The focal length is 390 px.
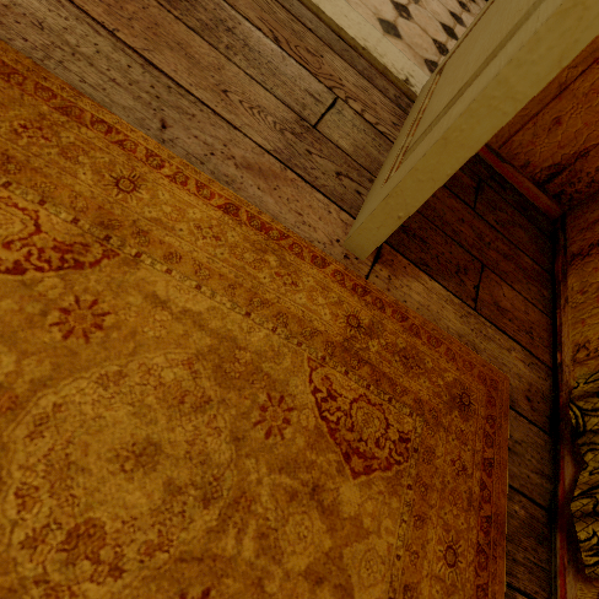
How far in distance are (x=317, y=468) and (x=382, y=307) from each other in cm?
46

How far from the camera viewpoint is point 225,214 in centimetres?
95

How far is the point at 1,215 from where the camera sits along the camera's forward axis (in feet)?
2.40

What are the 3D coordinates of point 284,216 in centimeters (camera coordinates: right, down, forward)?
(-4, -21, 106)

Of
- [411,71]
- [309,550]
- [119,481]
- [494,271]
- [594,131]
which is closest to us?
[119,481]

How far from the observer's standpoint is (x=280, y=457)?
730 mm

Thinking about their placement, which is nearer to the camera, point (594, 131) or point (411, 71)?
point (594, 131)

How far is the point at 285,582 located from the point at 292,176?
0.97 m

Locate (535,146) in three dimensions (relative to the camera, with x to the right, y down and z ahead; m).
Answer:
(1.00, -0.64, 1.66)

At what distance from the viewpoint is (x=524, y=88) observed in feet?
2.19

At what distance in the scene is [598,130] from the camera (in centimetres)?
154

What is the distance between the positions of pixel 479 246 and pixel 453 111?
73 centimetres

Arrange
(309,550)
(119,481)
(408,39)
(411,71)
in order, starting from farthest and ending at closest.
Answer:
(408,39) → (411,71) → (309,550) → (119,481)

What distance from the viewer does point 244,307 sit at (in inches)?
33.6

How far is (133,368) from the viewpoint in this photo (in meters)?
0.70

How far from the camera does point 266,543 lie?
2.13 ft

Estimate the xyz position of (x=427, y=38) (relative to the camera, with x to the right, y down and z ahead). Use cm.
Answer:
(67, -133, 211)

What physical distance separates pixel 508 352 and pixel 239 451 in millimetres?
945

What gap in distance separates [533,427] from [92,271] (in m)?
1.22

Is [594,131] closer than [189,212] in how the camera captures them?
No

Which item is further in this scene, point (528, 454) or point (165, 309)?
point (528, 454)

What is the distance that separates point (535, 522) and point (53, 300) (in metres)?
1.21

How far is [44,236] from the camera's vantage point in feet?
2.44
